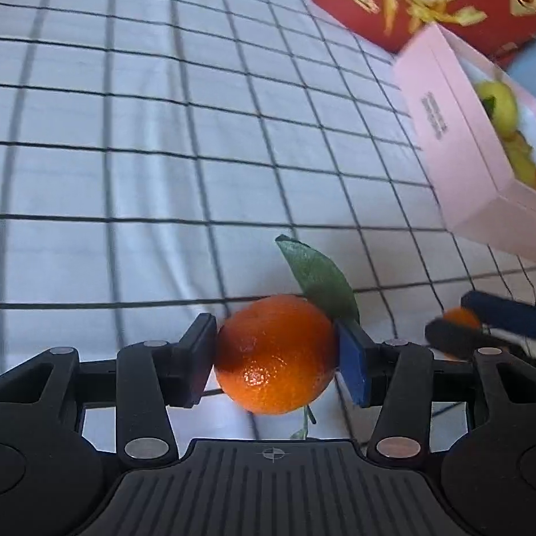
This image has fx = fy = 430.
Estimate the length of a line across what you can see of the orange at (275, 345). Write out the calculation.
Real span ≈ 4.0 cm
Edges: (275, 295), (275, 414)
Span in pixels = 414 - 295 = 119 px
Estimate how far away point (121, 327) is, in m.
0.155
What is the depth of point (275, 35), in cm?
32.3
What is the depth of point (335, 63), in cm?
34.4
